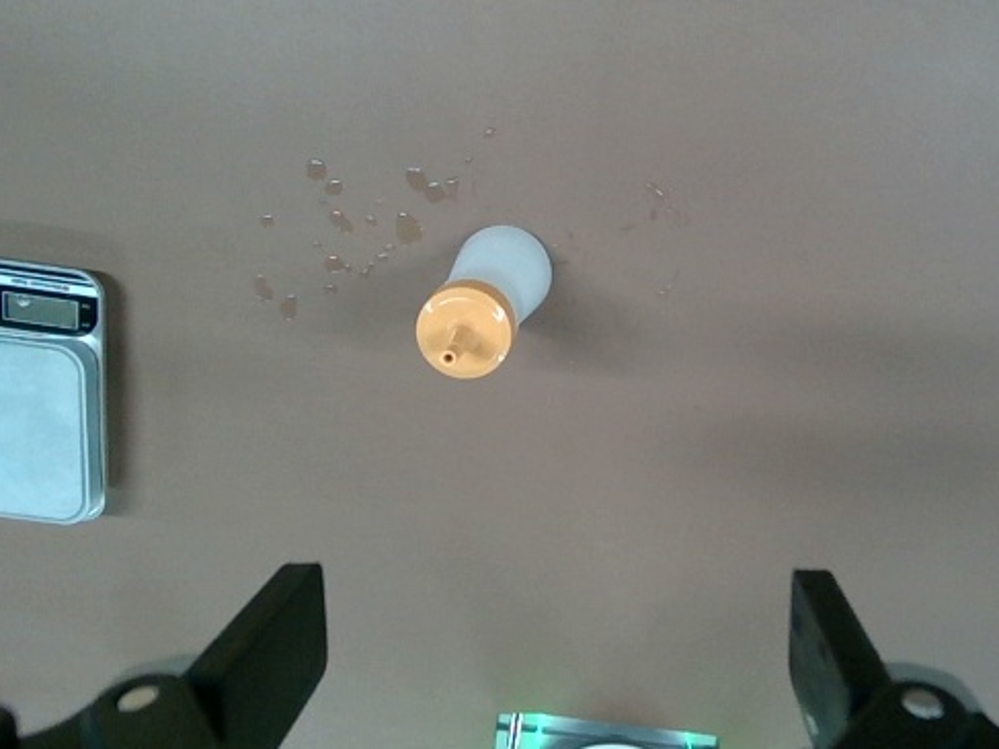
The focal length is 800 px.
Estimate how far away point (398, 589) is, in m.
0.659
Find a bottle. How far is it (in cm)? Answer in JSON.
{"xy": [499, 282], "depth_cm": 47.4}
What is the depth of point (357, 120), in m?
0.566
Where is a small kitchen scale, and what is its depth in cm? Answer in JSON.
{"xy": [29, 323], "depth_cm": 57.9}
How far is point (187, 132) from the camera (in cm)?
56.8
